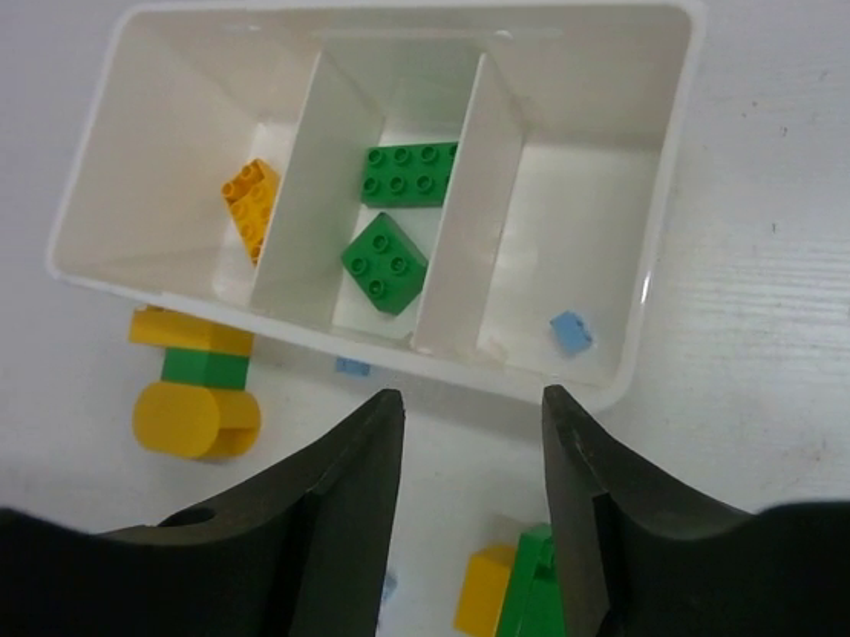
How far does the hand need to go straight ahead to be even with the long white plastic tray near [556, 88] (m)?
0.166 m
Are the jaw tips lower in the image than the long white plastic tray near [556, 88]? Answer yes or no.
Yes
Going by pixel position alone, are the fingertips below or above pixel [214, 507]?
Above
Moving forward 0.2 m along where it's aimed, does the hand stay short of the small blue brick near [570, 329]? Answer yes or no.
No
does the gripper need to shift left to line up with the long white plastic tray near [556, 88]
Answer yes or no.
No
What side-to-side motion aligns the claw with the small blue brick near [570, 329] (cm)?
Right 4.1 cm
